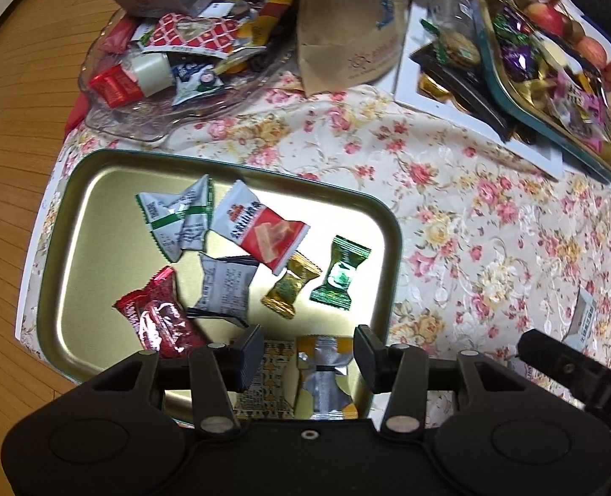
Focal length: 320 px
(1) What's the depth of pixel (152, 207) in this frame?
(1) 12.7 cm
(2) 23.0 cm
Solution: 2
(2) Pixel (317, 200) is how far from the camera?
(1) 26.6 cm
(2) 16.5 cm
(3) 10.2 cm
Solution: 1
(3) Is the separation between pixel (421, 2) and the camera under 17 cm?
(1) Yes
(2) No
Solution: 2
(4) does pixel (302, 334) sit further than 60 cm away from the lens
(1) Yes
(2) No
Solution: 2
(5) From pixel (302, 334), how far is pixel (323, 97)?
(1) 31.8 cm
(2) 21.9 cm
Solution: 2
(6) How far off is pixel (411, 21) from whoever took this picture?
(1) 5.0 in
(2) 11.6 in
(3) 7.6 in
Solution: 2
